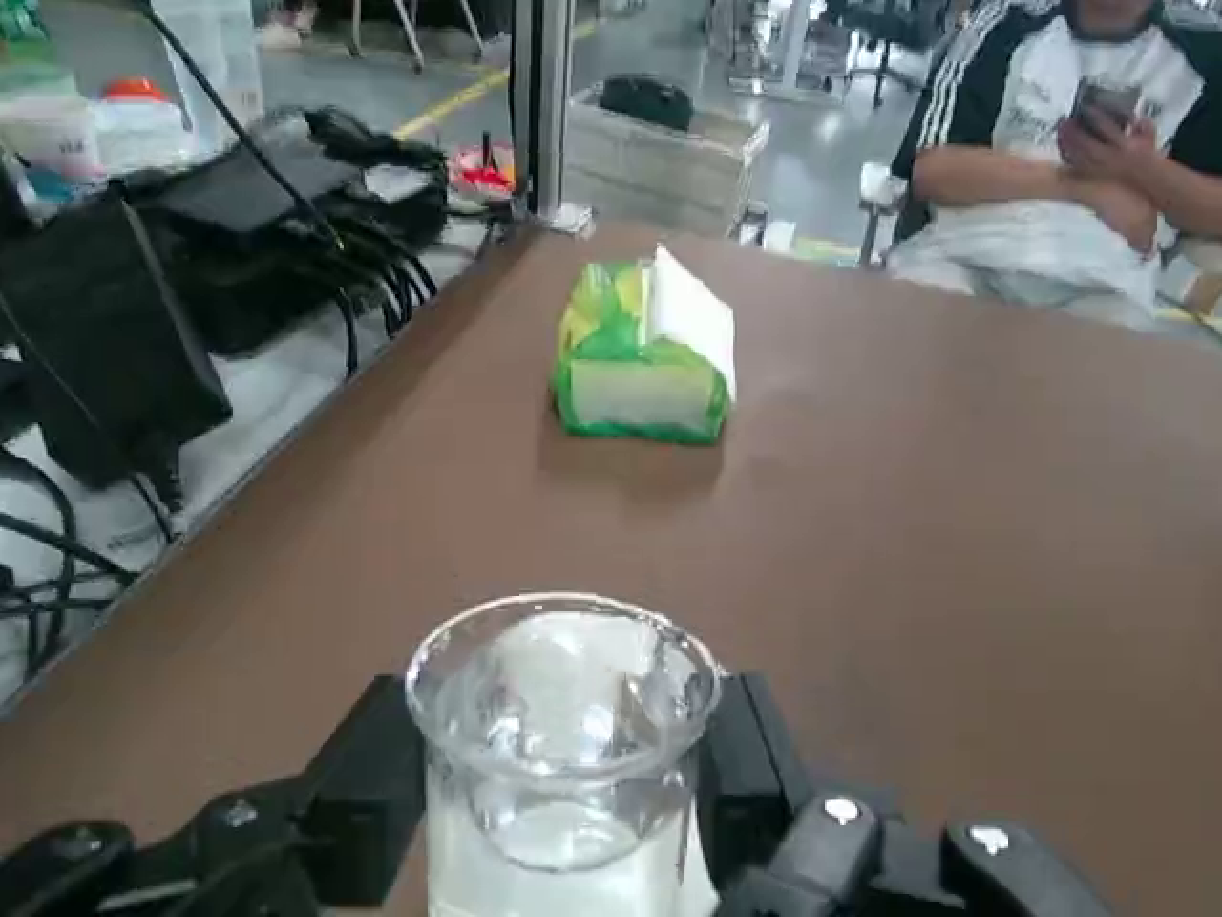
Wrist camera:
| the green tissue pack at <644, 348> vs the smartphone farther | the smartphone |
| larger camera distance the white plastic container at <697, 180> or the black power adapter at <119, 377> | the white plastic container |
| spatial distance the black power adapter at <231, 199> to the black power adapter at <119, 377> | 8 inches |
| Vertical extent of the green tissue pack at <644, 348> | 3 inches |
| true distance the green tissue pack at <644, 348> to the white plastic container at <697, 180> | 53 inches |
